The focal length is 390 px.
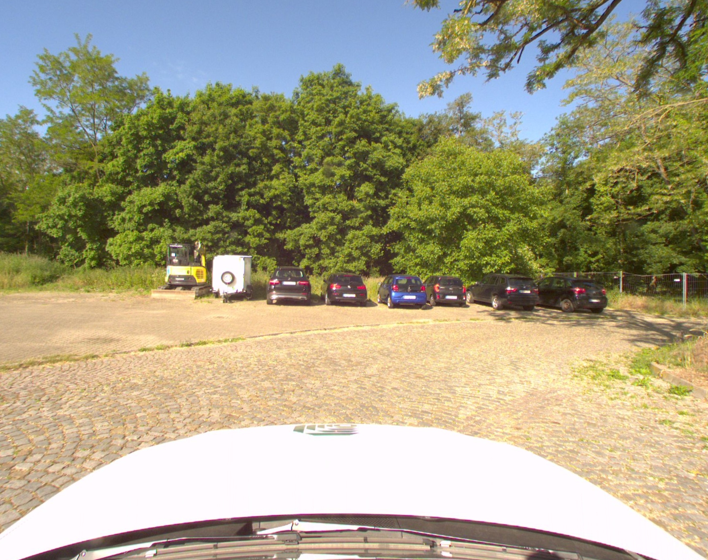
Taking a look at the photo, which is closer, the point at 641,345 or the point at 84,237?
the point at 641,345

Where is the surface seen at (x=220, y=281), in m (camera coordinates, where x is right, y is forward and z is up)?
(-6.02, 16.94, -0.08)

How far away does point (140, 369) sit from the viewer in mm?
5528

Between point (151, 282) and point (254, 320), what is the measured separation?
457 inches

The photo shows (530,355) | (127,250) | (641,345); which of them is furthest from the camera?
(127,250)

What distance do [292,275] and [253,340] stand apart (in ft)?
24.9

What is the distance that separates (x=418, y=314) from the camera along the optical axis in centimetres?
1490

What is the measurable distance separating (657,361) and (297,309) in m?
10.6

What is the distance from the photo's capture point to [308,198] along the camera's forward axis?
30074 millimetres

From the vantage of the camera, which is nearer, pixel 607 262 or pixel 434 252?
pixel 434 252

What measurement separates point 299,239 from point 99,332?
75.4ft

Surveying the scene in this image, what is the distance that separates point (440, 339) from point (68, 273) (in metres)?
22.9

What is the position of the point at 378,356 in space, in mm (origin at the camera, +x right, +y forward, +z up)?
(411, 7190, -1372)

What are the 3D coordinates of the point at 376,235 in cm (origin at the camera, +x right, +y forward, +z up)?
(164, 3100, 349)

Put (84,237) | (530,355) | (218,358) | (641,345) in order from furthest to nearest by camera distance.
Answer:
(84,237) > (641,345) > (530,355) > (218,358)

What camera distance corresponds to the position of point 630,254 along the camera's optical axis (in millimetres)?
38438

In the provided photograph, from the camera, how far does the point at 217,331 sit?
9.35 m

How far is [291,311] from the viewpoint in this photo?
14.0 meters

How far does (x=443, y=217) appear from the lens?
25.4 metres

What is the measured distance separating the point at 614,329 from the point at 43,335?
618 inches

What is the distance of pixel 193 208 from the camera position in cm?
2653

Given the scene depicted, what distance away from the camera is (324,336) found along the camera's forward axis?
30.5 ft

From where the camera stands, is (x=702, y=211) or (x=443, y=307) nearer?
(x=443, y=307)
